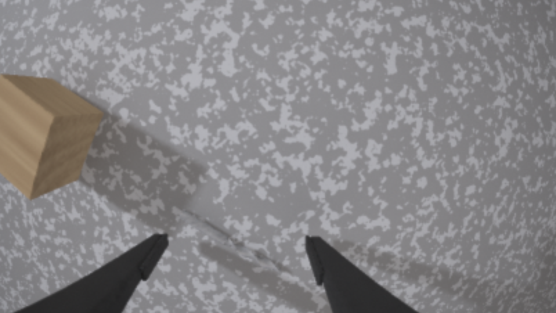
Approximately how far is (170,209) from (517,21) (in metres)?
0.230

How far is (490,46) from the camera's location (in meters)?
0.136

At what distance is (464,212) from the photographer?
151 millimetres

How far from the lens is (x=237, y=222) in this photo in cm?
14.6

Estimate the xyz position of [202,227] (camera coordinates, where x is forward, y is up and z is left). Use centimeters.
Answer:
(14.0, -3.5, 3.6)

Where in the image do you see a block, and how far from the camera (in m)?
[38, 133], 0.094 m

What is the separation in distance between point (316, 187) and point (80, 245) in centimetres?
13.7

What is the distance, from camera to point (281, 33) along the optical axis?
13.2 centimetres

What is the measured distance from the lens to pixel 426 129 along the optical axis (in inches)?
5.58

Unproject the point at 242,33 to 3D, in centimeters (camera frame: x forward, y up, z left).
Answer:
(13.1, 5.6, 1.6)

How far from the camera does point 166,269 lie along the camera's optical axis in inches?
5.87

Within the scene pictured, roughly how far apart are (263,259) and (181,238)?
1.68 inches

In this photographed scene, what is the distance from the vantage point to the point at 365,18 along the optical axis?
5.18 inches

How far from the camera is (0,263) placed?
14.7 cm

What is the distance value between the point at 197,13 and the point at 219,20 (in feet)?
0.038
